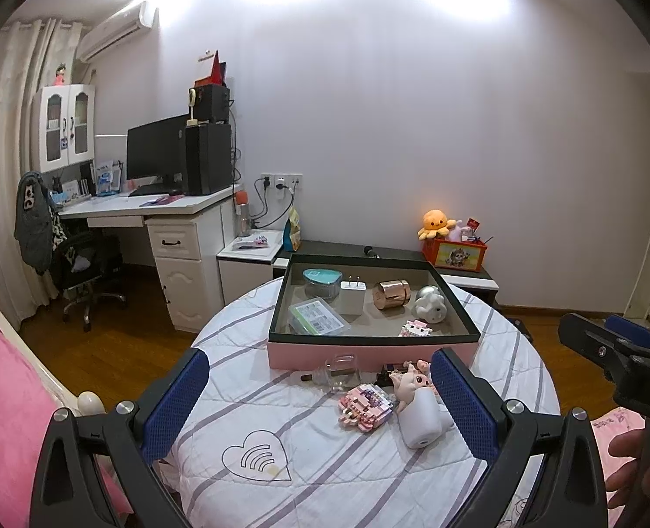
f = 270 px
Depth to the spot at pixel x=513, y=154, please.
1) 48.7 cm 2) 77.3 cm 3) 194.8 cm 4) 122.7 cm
4
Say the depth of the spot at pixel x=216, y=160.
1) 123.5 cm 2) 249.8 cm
1
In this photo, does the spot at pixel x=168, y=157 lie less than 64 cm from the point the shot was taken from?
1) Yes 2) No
2
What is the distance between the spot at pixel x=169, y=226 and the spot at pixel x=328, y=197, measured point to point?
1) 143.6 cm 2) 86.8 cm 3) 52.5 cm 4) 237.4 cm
2
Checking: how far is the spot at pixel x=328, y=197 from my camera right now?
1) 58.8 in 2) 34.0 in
1
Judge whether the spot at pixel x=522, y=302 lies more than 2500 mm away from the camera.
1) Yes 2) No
2
